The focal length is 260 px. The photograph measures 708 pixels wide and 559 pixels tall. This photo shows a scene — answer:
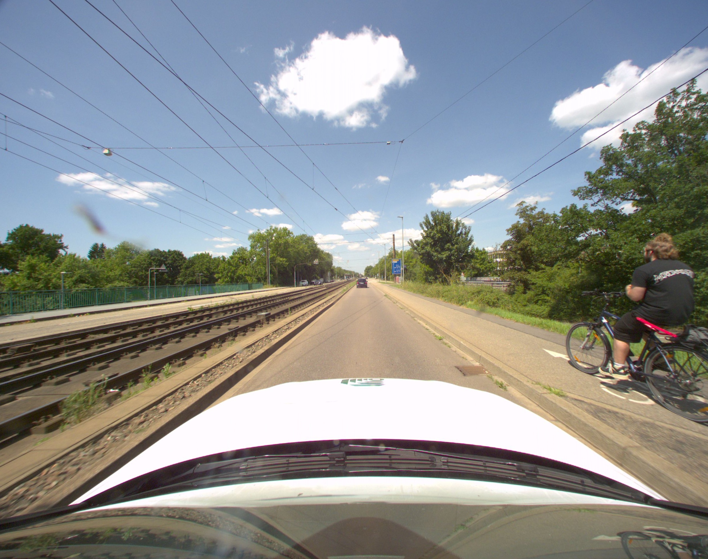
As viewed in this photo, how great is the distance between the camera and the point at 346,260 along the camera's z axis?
61.3 meters

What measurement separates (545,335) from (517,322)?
1.57 meters

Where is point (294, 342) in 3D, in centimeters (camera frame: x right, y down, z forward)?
(-157, 154, 644)

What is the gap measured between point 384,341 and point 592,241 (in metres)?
12.6

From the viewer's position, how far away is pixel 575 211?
497 inches

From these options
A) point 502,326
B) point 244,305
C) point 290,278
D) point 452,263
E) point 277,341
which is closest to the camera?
point 277,341

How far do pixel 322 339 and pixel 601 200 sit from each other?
15.7 m

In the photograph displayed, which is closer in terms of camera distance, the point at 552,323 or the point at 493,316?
the point at 552,323

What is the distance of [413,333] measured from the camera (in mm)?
7284

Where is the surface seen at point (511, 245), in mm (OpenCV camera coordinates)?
(15894, -3356, 27607)

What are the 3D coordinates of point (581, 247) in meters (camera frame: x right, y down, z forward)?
(10.59, -1.45, 12.61)

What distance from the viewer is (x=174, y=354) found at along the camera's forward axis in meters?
5.71

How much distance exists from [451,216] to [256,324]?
54.0ft

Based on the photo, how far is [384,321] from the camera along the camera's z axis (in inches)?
374

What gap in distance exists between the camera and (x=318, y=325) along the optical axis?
8.87m

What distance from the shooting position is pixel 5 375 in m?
4.68

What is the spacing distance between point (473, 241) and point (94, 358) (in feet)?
66.0

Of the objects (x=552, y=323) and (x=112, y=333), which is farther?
(x=112, y=333)

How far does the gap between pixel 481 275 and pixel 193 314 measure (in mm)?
52734

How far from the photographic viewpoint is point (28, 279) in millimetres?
37447

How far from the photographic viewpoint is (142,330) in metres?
8.20

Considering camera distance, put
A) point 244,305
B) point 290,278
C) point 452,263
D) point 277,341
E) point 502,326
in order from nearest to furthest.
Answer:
point 277,341, point 502,326, point 244,305, point 452,263, point 290,278

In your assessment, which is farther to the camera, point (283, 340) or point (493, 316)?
point (493, 316)
